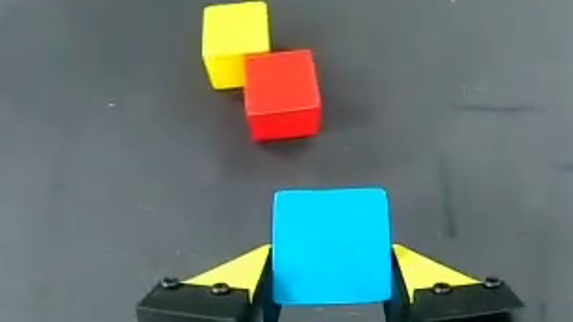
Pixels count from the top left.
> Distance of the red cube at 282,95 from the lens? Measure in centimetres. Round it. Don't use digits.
Sixteen centimetres.
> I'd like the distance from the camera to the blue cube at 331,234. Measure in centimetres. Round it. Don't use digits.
Ten centimetres.
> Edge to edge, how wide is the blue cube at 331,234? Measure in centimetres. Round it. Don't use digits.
Three centimetres.
